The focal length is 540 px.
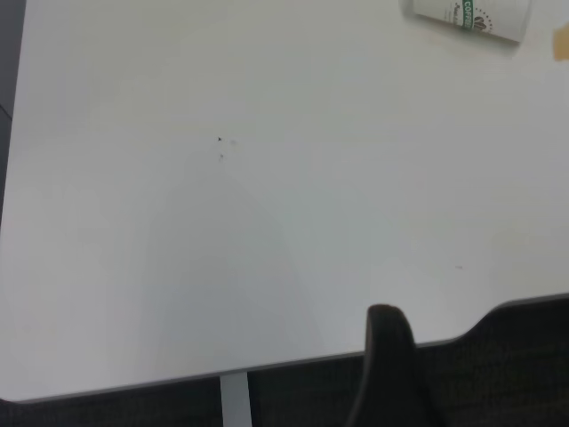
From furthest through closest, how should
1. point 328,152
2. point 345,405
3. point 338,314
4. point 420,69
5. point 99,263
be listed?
point 345,405 > point 420,69 > point 328,152 > point 99,263 > point 338,314

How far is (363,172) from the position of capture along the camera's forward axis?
53.7cm

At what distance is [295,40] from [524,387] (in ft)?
3.190

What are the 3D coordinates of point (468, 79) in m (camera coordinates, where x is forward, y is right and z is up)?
(0.580, 0.187, 0.149)

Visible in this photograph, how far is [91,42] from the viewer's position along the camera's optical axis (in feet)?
2.076

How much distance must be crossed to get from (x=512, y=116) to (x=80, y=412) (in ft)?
3.677

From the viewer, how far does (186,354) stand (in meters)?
0.468

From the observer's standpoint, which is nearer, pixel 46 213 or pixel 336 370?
pixel 46 213

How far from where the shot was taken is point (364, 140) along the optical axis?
554 millimetres

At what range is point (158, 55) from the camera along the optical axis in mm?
618

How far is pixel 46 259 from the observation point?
1.688ft

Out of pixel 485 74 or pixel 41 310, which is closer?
pixel 41 310

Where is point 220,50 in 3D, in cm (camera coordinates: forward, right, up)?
(61.7, -7.8, 19.2)

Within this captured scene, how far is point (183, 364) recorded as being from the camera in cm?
46.4

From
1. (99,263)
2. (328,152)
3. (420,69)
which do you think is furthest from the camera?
(420,69)

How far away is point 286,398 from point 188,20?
0.862 meters

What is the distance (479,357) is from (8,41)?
1.101 meters

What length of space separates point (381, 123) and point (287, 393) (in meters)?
0.828

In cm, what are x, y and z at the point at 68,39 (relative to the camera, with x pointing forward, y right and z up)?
(63.6, -25.7, 20.9)

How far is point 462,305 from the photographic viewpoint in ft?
1.550

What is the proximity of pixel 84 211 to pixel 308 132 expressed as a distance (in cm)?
23.7

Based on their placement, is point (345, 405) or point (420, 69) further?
point (345, 405)

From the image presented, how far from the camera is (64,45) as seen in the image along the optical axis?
63.2 centimetres
